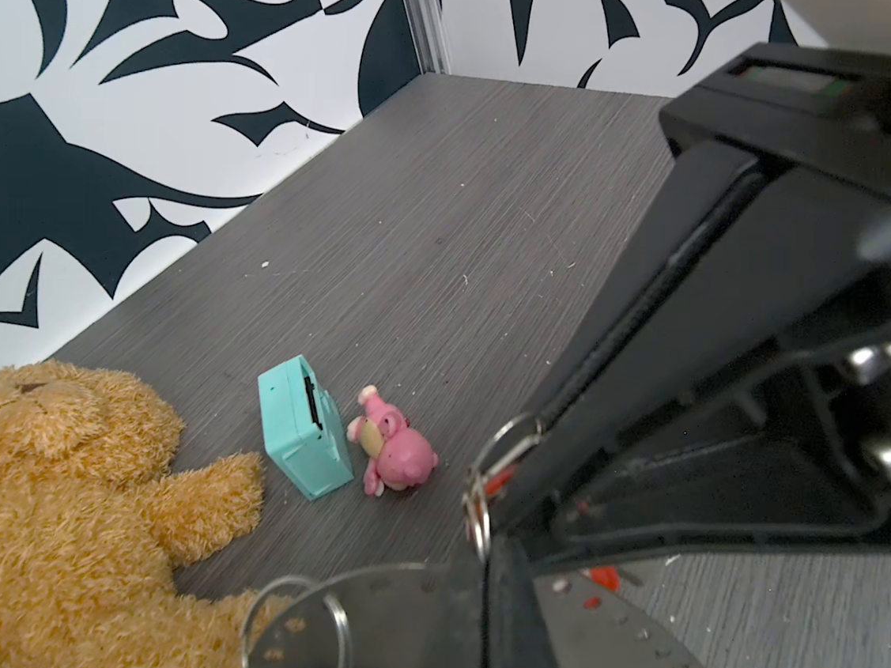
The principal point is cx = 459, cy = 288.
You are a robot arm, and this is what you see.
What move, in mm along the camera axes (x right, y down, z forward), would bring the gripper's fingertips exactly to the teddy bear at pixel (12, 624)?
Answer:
[-199, 89, 131]
